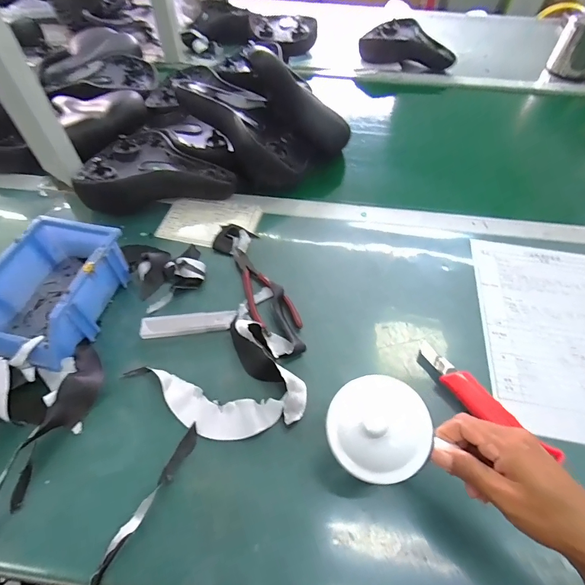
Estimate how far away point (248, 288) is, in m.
0.477
